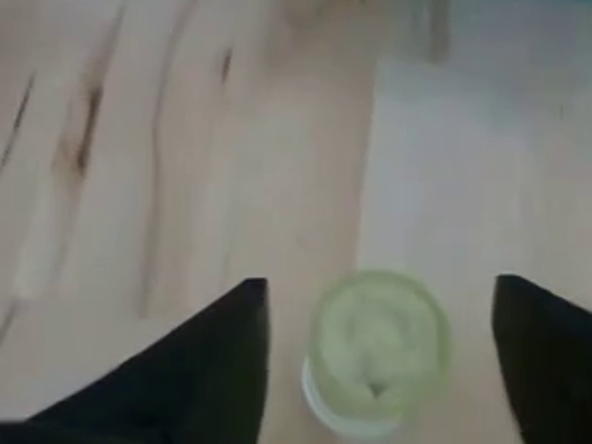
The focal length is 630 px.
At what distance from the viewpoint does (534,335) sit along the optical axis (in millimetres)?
88

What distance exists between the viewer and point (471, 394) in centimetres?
15.6

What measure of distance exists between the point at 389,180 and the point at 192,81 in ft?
0.21

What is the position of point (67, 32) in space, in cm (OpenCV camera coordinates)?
(-6.9, -5.8, 19.4)

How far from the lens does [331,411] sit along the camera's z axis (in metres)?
0.15

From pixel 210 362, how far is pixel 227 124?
11.7cm

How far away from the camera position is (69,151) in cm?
18.1

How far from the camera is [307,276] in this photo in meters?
0.17

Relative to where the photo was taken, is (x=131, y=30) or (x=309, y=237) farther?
(x=131, y=30)

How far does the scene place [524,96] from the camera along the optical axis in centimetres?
18.2

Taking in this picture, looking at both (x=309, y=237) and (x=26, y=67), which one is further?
(x=26, y=67)

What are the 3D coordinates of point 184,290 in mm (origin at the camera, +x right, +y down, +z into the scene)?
(-29, 18, 167)

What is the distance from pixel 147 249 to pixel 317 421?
0.06 metres

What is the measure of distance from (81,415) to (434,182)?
12.9 cm

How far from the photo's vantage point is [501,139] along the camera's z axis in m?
0.18

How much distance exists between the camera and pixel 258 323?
0.307 feet

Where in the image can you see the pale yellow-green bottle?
(380, 349)
